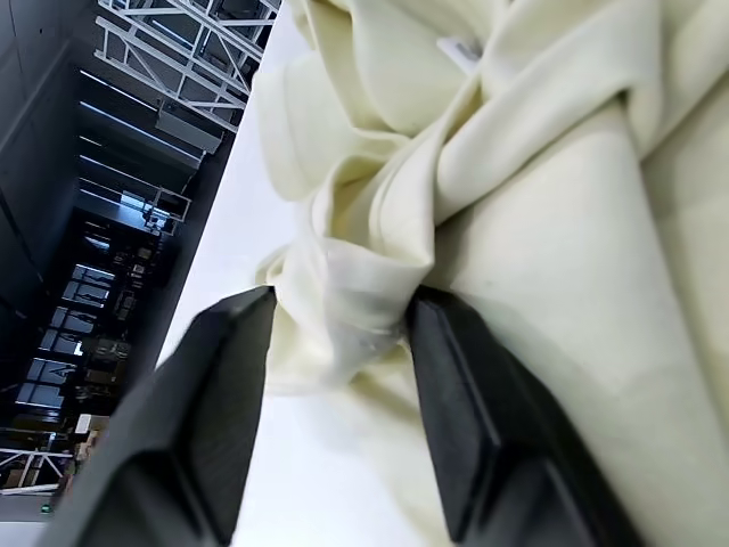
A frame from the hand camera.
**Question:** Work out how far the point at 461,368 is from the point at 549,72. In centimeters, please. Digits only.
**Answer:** 5.8

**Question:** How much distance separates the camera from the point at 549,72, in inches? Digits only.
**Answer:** 2.6

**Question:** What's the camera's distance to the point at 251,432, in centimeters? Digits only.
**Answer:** 8.0

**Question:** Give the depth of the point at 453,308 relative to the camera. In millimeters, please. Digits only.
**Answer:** 71

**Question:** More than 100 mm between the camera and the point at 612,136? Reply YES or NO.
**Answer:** NO

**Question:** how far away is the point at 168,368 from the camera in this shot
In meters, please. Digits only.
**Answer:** 0.062

